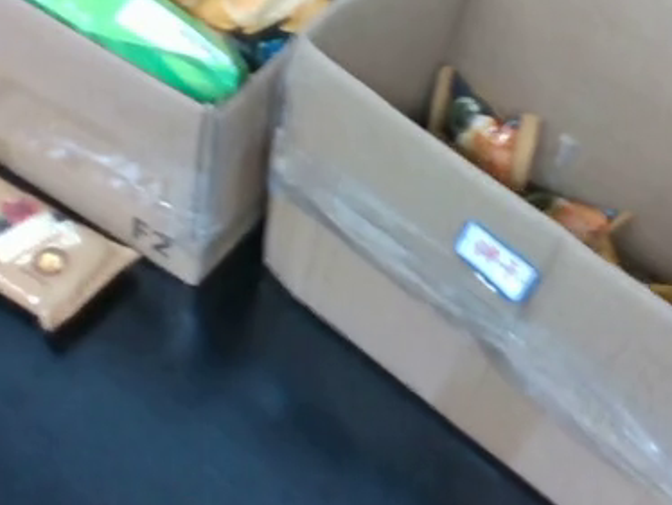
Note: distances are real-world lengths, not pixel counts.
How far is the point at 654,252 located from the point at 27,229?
363 millimetres

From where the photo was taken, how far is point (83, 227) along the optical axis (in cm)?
59.9

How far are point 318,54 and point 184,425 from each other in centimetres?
20.1

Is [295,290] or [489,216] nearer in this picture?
[489,216]

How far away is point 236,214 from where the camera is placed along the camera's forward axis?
584 millimetres

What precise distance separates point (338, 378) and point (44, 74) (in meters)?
0.21

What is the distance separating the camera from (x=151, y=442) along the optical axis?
540 millimetres

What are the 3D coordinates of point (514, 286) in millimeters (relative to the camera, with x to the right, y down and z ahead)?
(76, 14, 459)

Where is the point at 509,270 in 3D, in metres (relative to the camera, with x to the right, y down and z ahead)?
(0.073, 0.008, 0.455)

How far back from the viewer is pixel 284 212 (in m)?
0.56

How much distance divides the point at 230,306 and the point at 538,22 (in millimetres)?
236

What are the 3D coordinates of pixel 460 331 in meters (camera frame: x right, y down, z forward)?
(0.059, 0.037, 0.513)

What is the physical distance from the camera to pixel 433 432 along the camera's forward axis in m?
0.57

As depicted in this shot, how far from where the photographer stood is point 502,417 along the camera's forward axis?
54.2 cm

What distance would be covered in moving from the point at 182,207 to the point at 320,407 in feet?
0.41

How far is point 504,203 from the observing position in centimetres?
43.5

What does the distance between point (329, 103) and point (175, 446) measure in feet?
0.62

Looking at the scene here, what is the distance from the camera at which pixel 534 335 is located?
18.53 inches

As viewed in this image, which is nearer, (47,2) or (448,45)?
(47,2)

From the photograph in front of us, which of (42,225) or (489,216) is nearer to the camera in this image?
(489,216)

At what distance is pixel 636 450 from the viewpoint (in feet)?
1.55
